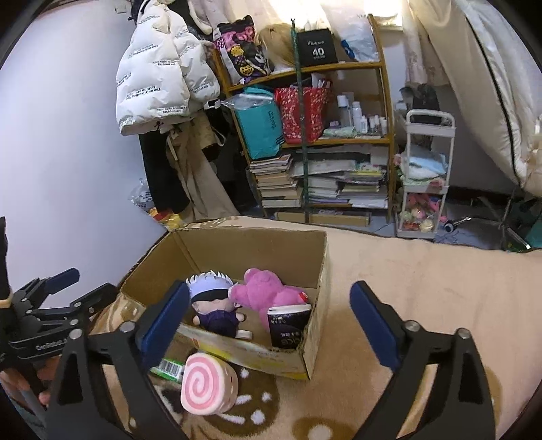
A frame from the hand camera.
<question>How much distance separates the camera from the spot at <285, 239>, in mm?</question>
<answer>253mm</answer>
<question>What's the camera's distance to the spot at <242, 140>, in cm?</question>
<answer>91.8cm</answer>
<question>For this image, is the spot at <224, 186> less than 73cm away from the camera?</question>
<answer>Nope</answer>
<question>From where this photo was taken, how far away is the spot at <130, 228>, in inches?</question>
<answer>40.0in</answer>
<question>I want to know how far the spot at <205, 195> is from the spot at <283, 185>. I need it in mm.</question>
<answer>412mm</answer>
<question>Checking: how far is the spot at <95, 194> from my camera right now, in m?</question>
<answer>0.810m</answer>
